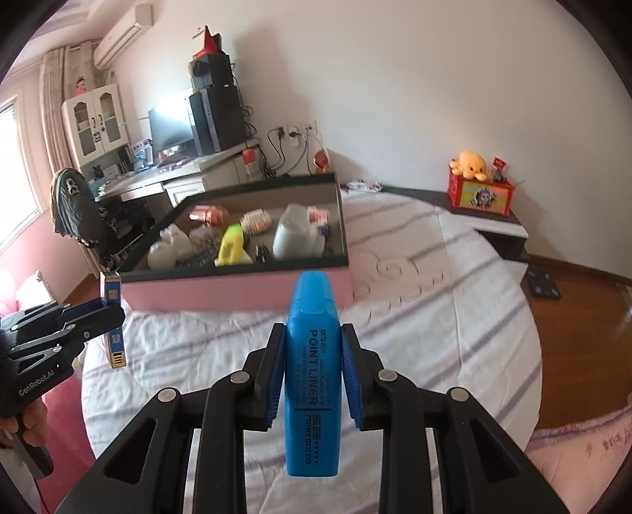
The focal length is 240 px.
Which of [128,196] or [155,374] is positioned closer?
[155,374]

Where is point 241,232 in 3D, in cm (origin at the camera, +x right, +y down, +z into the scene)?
(-8.5, -4.6, 28.5)

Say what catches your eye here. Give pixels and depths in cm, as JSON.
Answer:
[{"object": "plush toy", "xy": [471, 165], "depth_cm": 86.0}, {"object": "pink box", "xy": [237, 292], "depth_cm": 22.5}, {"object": "slim box", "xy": [116, 341], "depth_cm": 14.5}, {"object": "blue highlighter", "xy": [312, 356], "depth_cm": 10.0}]

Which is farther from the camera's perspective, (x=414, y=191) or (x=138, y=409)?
(x=414, y=191)

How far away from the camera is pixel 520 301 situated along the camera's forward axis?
18.7 cm

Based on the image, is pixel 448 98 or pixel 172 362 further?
pixel 448 98

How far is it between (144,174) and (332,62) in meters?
1.424

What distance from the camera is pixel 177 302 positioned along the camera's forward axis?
0.241 meters

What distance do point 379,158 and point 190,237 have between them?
116.4 cm

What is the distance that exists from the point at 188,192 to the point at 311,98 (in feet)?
2.664

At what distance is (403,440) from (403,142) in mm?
1342

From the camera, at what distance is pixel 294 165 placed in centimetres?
135.5

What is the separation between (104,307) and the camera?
0.434ft

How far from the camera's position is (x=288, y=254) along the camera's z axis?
264mm

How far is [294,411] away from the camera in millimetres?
90

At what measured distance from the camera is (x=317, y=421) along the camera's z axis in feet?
0.287

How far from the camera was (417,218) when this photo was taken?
33.6 cm

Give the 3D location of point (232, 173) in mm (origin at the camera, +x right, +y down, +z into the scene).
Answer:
(-413, -503, 1155)
